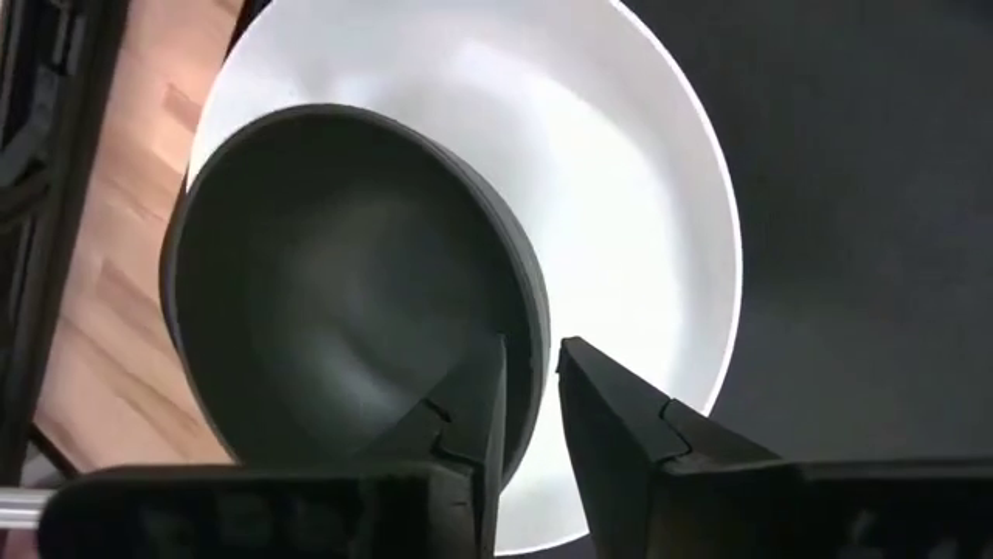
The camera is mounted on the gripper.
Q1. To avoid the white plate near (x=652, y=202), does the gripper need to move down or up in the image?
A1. Down

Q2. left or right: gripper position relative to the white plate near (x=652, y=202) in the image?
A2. Left

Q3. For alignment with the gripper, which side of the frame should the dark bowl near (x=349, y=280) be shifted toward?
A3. Right

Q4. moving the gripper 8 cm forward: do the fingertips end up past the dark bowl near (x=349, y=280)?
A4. No

